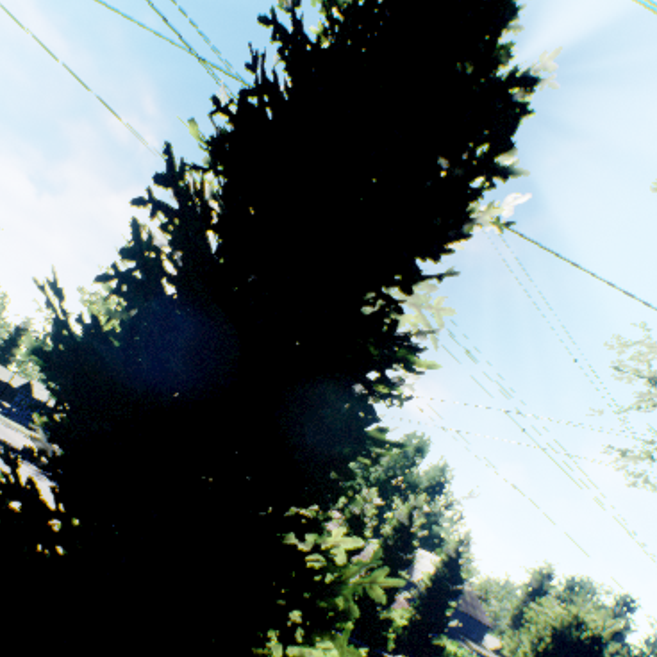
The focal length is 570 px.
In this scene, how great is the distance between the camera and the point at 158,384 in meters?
5.56

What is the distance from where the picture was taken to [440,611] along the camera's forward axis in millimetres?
39198

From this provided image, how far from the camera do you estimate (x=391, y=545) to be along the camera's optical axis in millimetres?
36067

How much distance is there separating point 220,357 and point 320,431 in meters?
1.11

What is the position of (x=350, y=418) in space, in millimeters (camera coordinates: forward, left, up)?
(4784, -160, -782)

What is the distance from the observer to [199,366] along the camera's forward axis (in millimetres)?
5318

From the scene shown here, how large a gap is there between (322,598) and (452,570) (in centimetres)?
4002

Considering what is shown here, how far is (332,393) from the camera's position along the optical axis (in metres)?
4.78

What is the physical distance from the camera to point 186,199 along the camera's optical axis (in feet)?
18.7

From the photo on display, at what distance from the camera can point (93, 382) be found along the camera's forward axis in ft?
16.2

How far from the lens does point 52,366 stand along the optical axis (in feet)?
16.1

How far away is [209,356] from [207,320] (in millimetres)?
314

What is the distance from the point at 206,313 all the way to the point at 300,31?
3602mm

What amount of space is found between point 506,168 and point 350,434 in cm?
333

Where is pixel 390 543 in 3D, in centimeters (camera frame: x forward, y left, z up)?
(3717, -389, -1439)

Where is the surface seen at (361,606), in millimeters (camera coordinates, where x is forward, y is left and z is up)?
(35220, -1979, -17836)

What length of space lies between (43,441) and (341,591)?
12.7 ft

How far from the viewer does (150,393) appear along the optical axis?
515 centimetres
